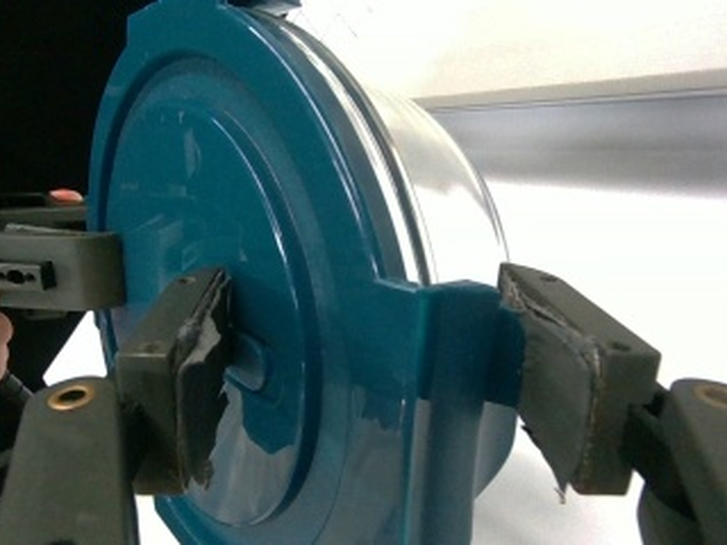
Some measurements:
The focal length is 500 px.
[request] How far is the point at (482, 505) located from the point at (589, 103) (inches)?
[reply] 7 inches
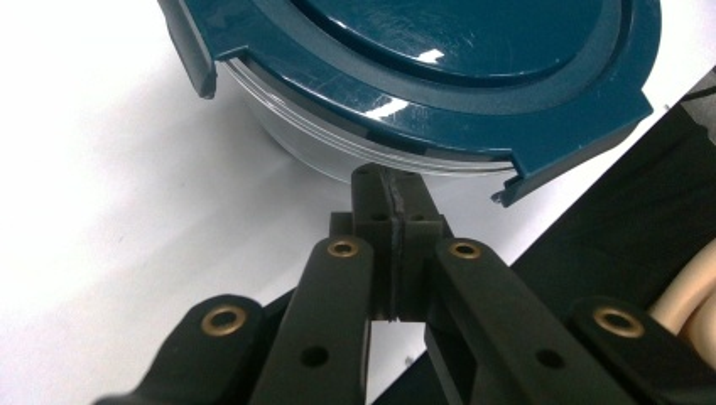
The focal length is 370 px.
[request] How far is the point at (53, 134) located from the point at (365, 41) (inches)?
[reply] 5 inches
